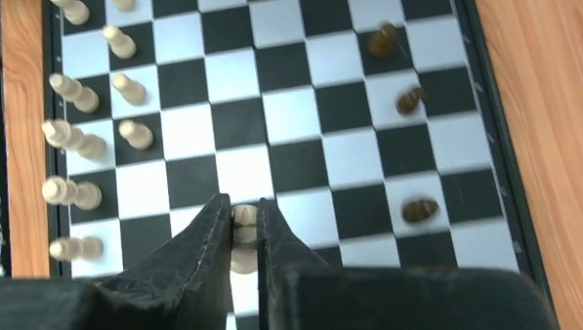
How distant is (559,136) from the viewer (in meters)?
0.304

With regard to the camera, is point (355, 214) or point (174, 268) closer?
point (174, 268)

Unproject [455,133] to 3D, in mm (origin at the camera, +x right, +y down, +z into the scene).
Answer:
(108, -21, 284)

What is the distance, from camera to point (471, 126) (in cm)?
28.5

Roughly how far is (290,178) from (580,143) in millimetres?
204

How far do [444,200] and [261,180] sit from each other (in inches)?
4.69

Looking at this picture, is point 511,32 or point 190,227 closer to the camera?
point 190,227

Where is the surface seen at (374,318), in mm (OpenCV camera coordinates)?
(6, 12, 33)

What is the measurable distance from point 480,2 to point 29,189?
36.9cm

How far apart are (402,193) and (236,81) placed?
0.135 metres

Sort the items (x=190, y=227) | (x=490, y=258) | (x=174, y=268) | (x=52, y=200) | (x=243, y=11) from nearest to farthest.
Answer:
(x=174, y=268) < (x=190, y=227) < (x=52, y=200) < (x=490, y=258) < (x=243, y=11)

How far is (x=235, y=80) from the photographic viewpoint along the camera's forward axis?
0.292m

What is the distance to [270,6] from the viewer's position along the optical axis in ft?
0.990

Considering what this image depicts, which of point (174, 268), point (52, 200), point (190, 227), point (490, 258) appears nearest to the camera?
point (174, 268)

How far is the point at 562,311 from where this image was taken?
0.285 meters

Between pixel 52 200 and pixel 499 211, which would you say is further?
pixel 499 211

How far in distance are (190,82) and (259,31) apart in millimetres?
61

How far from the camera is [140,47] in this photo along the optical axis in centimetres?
29.8

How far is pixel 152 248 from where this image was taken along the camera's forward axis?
274 millimetres

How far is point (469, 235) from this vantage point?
0.273 meters

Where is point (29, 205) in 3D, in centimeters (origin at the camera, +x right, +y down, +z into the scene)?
(-19.7, 3.1, 30.1)

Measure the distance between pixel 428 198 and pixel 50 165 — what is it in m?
0.258

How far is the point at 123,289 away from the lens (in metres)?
0.067
